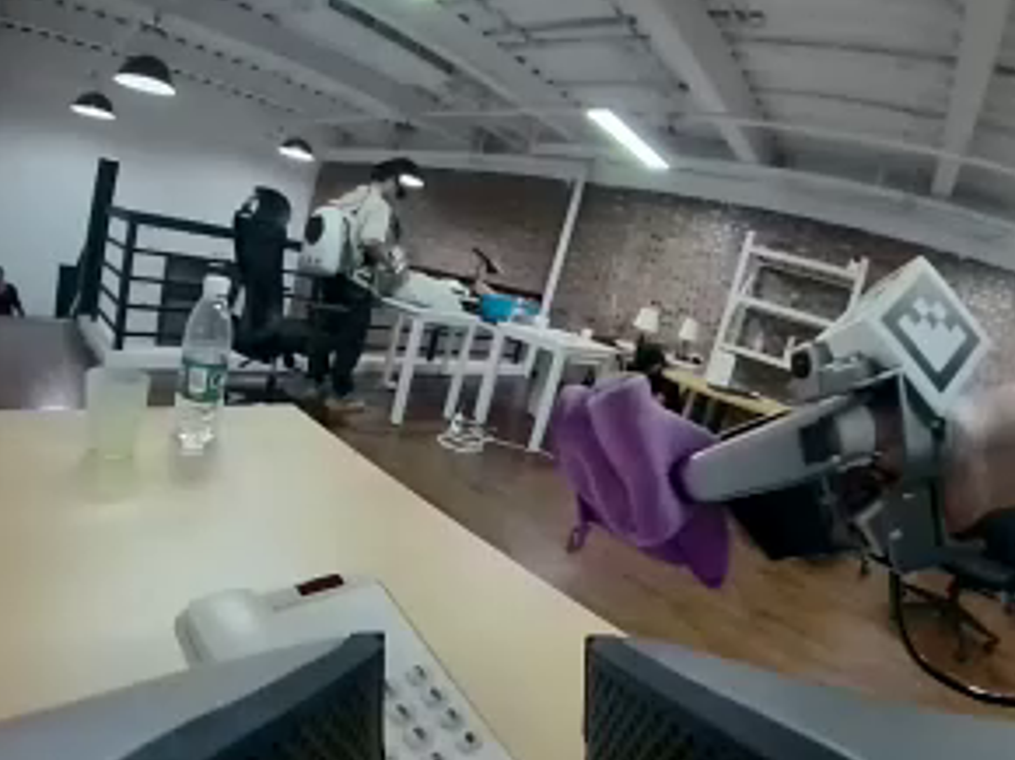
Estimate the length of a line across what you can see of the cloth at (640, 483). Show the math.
Actual size ≈ 9.5 cm
Opposite edges: (620, 376), (655, 559)
Size in the image = √((655 - 620)² + (559 - 376)²) = 186 px
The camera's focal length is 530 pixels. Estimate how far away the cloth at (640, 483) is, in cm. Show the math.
Depth = focal length · actual size / size in the image = 530 · 9.5 / 186 = 27.1 cm
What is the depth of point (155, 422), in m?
0.72
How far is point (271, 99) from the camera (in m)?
5.33
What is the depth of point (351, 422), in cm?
328.7
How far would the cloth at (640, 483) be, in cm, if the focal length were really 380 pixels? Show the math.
Depth = focal length · actual size / size in the image = 380 · 9.5 / 186 = 19.4 cm
